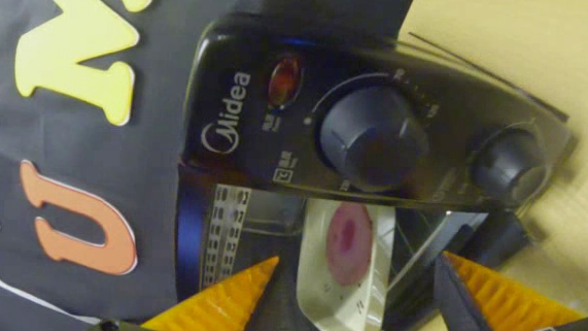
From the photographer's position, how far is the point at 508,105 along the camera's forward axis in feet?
0.34

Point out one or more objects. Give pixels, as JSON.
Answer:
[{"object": "plate", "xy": [352, 318]}]

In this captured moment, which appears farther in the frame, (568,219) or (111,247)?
(111,247)

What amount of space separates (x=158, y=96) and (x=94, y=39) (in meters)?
0.16

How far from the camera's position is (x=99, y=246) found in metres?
0.62

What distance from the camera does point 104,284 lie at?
675 millimetres

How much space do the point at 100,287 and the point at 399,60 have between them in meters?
0.89

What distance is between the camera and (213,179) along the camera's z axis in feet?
0.36

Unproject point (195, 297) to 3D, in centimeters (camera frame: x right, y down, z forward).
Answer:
(-4.0, 5.8, 11.4)

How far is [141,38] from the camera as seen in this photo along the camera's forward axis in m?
0.44

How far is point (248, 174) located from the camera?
0.11 metres

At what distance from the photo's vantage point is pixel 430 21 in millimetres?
307

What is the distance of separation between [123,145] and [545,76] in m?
0.59

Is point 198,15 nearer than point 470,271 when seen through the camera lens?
No

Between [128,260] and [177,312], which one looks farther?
[128,260]

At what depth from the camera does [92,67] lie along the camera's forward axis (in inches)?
17.70

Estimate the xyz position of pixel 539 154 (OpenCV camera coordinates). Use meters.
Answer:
(0.095, -0.003, 0.103)

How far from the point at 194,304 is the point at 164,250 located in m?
0.59
